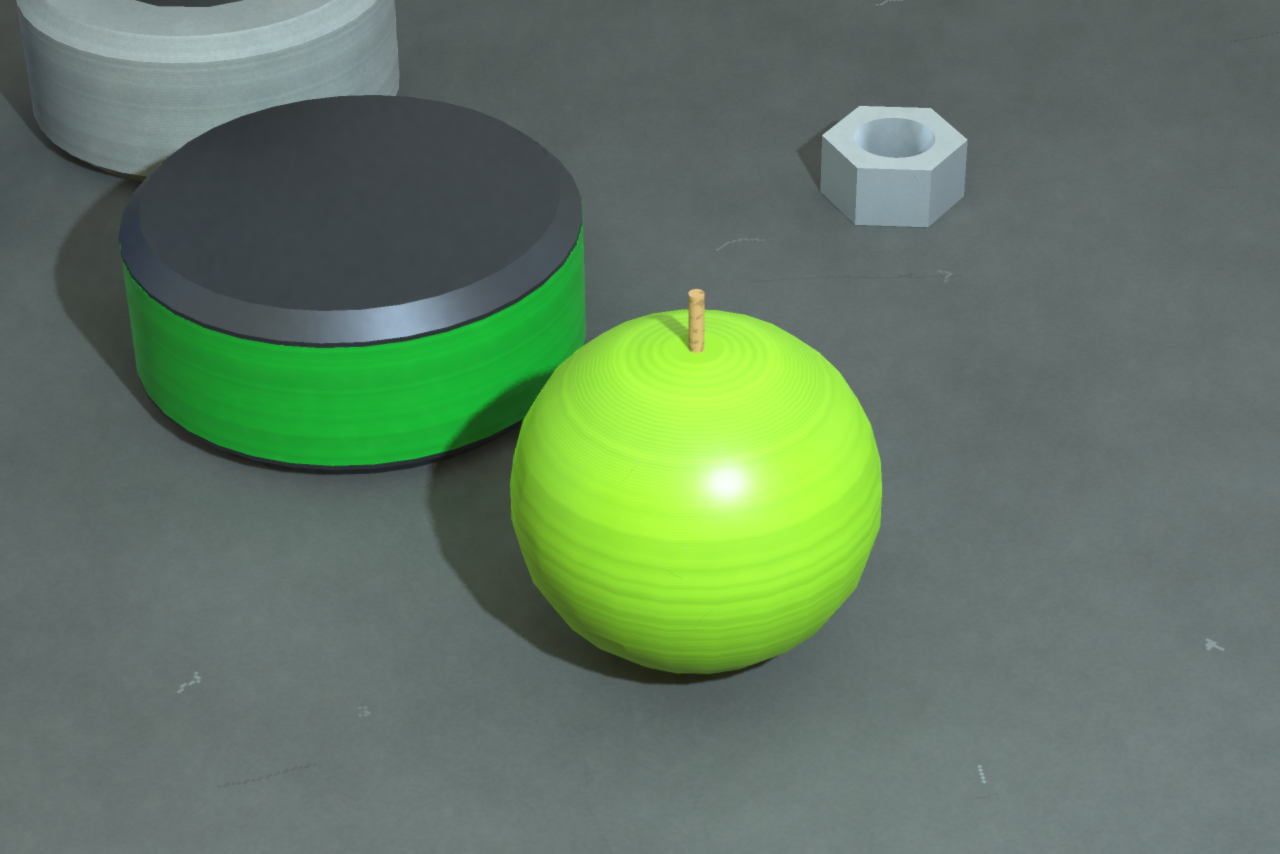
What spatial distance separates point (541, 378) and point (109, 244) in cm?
11.1

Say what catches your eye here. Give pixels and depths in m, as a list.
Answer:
- nut (893, 166): 0.566 m

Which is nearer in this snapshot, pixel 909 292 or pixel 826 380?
pixel 826 380

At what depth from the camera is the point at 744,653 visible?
1.446 feet

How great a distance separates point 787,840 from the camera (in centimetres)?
42.8

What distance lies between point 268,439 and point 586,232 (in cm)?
10.1

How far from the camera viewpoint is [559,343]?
51.3 cm

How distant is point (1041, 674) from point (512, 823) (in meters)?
0.091

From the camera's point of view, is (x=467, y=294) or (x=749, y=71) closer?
(x=467, y=294)

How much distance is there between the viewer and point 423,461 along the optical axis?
50.3cm

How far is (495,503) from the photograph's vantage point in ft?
1.635

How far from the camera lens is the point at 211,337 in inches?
19.33

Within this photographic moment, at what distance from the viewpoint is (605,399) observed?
434 mm

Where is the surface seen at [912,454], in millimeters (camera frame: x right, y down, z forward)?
(49, 5, 509)

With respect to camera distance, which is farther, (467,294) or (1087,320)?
(1087,320)

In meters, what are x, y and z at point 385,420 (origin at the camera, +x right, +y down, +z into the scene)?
(-0.045, -0.001, 0.495)

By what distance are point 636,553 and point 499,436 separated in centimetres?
9.0

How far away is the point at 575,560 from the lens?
434 mm
